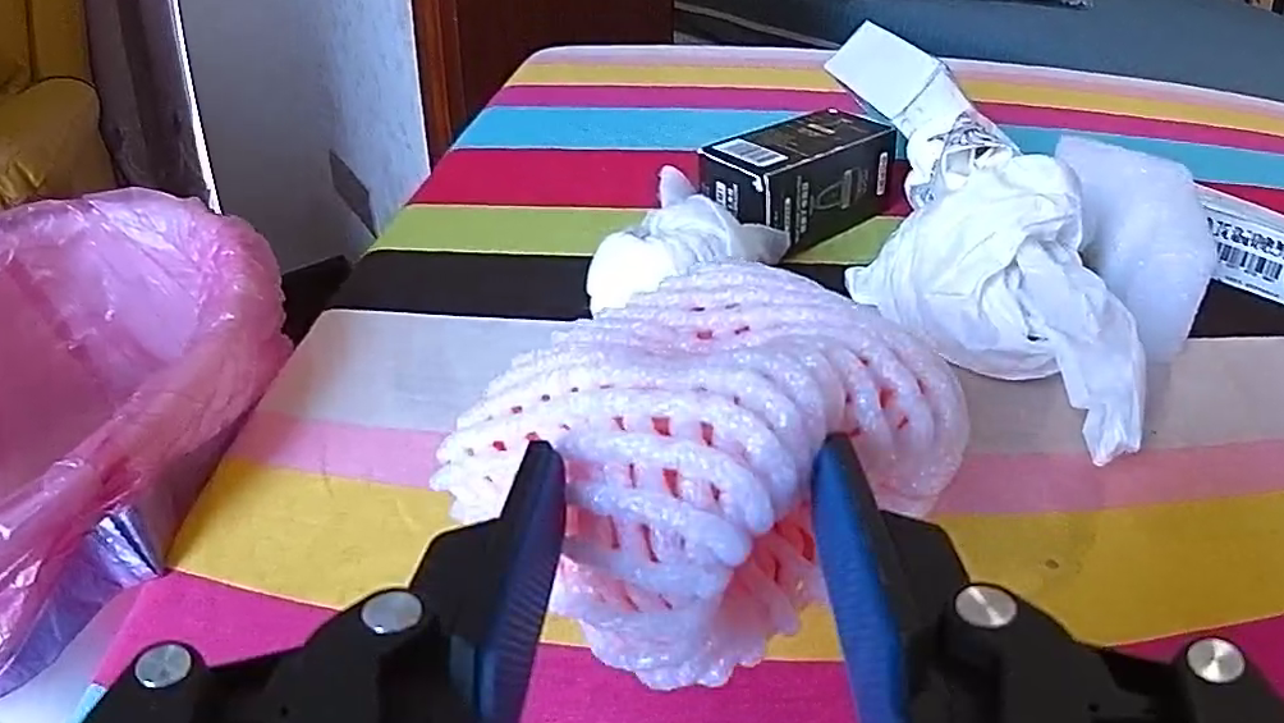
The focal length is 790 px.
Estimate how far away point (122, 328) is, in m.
0.331
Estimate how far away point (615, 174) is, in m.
0.388
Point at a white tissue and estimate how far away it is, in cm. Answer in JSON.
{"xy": [689, 232], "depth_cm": 25.5}
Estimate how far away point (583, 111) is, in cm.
46.8
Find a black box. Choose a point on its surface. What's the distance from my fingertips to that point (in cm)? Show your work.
Where the fingertips would meet: pixel (689, 474), depth ~ 13.1 cm
Black box: pixel (810, 174), depth ~ 30.5 cm
Ahead = object depth - fingertip depth = 30.5 - 13.1 = 17.4 cm
Right of the fingertips ~ 4.7 cm
Down from the fingertips ~ -7.1 cm
Distance = sqrt(ahead**2 + right**2 + down**2) = sqrt(17.4**2 + 4.7**2 + (-7.1)**2) = 19.4 cm
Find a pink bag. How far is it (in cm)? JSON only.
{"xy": [134, 353], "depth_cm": 33.9}
